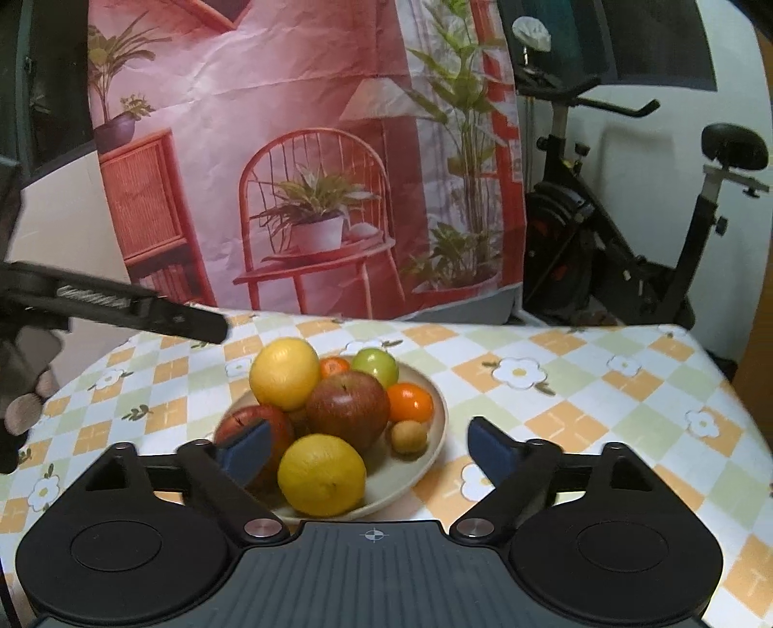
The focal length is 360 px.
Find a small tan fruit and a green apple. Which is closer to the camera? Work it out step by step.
Small tan fruit: pixel (406, 435), depth ~ 26.0 cm
Green apple: pixel (377, 363), depth ~ 31.9 cm
Depths: 26.0 < 31.9
Closer: small tan fruit
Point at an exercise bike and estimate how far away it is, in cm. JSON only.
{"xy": [578, 256], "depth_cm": 104.7}
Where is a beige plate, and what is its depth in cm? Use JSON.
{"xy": [393, 476], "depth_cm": 25.1}
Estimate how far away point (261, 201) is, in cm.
83.7
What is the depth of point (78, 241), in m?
0.908
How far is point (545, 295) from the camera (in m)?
1.251
